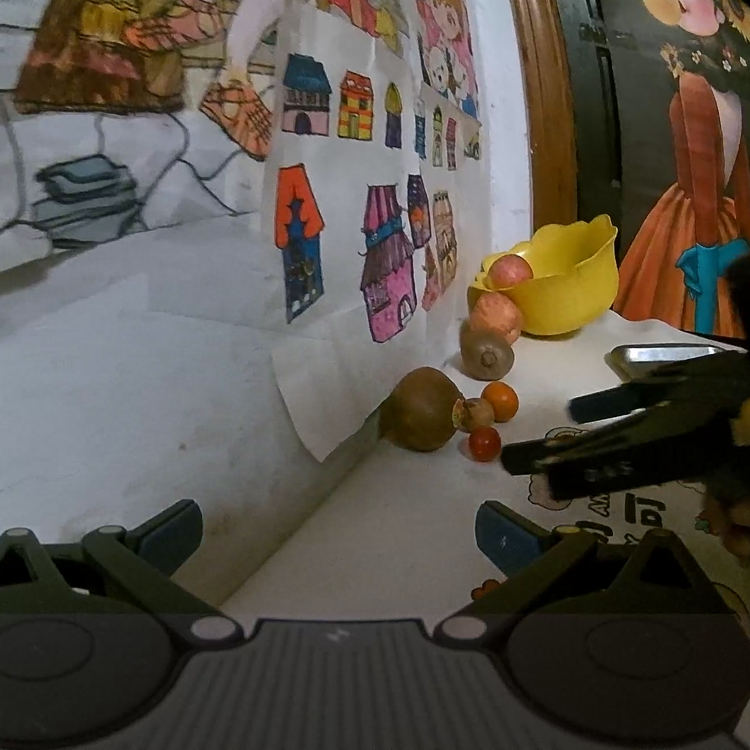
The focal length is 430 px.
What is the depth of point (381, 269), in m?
0.288
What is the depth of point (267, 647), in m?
0.055
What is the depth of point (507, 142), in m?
0.569
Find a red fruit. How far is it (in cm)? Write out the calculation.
Pixel: (484, 441)
Edge pixels: (484, 426), (484, 461)
Size in pixels = 461 - 426 = 35 px
True size ≈ 2.5 cm
Depth = focal length · true size / size in pixels = 430 · 2.5 / 35 = 30.7 cm
